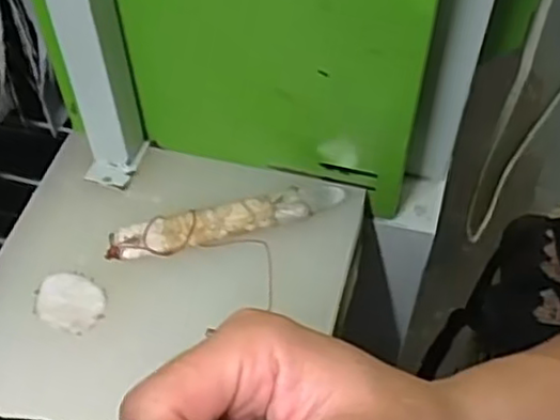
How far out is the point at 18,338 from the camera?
0.46m

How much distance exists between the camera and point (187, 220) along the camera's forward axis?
50.7 centimetres

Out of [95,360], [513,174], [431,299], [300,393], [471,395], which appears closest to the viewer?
[300,393]

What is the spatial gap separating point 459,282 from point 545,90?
0.51m

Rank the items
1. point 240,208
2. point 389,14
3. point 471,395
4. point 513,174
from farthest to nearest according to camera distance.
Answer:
1. point 513,174
2. point 240,208
3. point 389,14
4. point 471,395

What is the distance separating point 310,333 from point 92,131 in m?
0.33

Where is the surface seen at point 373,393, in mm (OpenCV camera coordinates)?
(30, 58, 237)

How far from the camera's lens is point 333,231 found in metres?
0.52

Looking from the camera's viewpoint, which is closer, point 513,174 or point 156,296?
point 156,296

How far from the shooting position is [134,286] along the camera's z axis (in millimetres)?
485

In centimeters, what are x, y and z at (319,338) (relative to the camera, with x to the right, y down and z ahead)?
(1.3, 4.3, 24.9)

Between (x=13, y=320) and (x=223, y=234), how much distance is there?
0.490 feet

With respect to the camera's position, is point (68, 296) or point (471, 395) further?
point (68, 296)

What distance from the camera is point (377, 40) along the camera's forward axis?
17.19 inches

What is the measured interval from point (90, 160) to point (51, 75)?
0.227 ft

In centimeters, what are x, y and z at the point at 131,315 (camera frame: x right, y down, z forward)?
(-9.7, 6.9, 47.8)

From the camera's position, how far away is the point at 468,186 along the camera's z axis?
4.346 ft

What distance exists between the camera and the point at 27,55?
1.884 ft

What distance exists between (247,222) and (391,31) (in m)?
0.16

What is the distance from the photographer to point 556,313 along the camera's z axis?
732 mm

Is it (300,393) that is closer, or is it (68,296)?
(300,393)

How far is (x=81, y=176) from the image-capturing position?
0.54 m

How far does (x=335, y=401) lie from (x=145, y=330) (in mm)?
266
